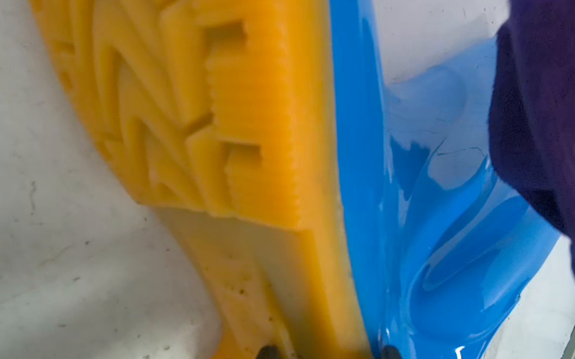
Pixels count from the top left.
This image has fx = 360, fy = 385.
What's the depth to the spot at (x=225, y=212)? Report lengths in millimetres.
68

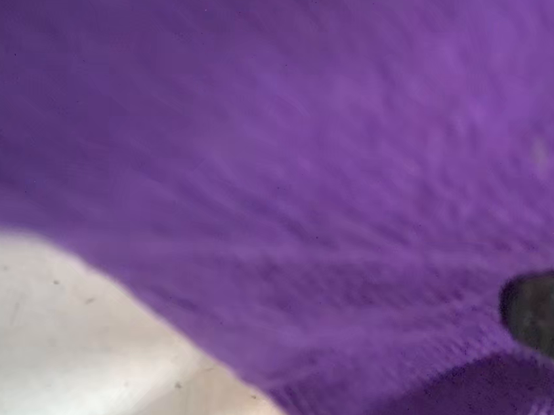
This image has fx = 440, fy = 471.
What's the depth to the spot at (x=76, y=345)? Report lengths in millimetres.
107

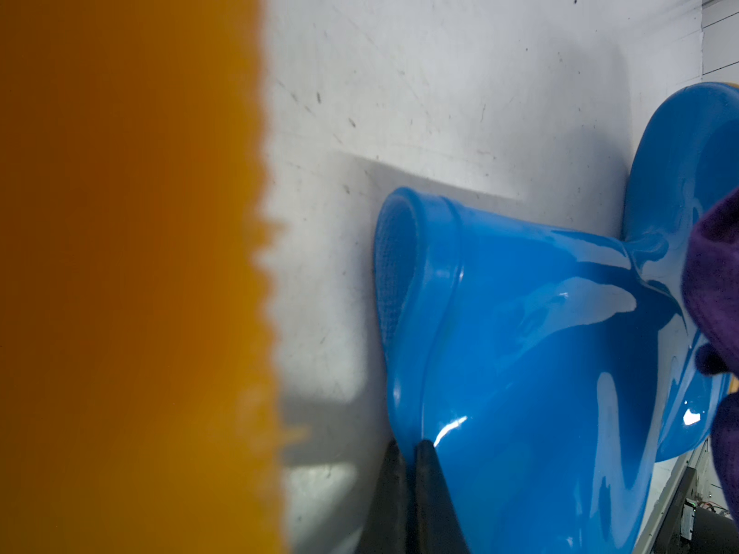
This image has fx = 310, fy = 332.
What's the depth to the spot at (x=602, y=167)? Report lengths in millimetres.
197

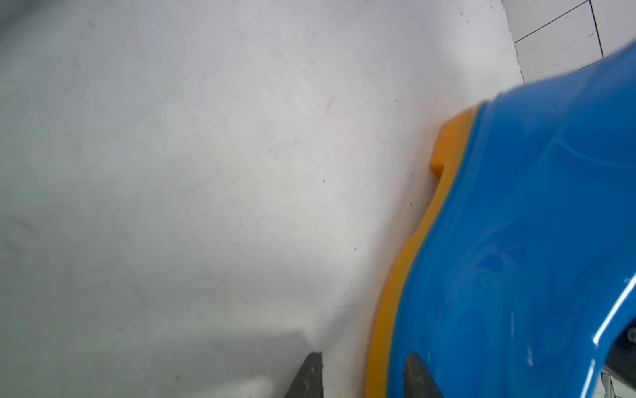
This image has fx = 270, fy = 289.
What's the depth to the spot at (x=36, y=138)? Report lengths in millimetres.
65

